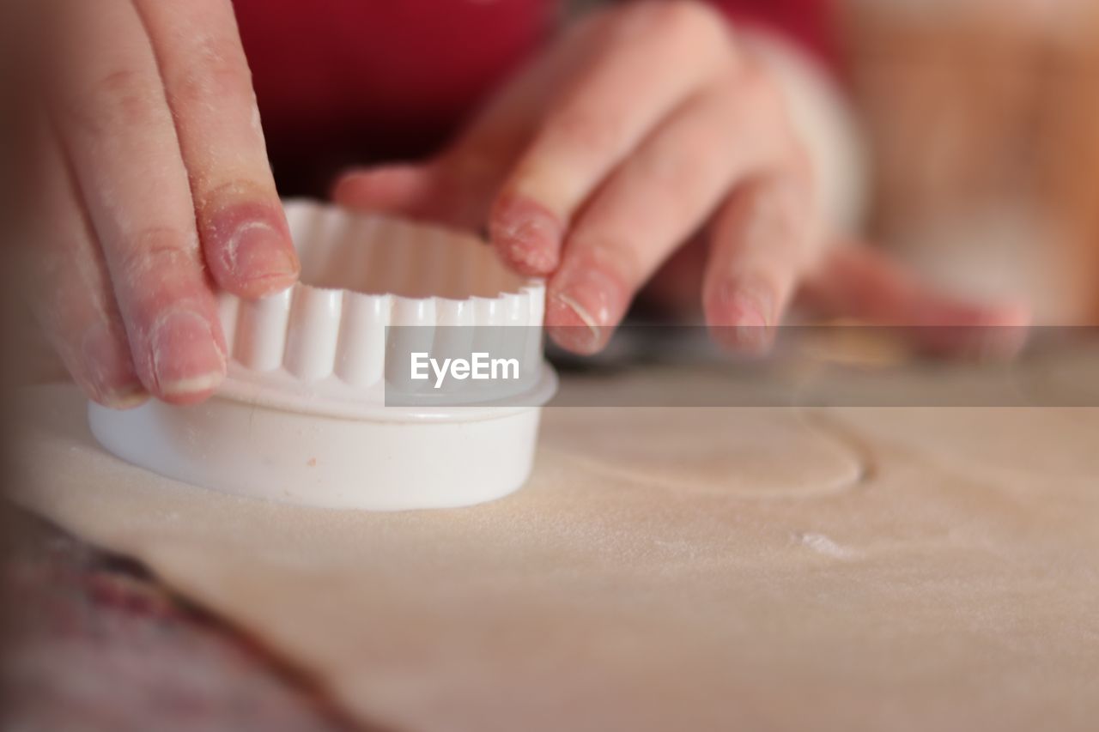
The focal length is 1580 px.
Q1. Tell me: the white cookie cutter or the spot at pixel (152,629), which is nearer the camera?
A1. The spot at pixel (152,629)

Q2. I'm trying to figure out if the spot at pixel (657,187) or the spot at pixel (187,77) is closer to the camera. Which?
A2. The spot at pixel (187,77)

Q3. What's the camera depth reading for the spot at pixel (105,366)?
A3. 9.3 in

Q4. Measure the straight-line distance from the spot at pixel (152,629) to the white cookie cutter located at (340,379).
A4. 2.1 in

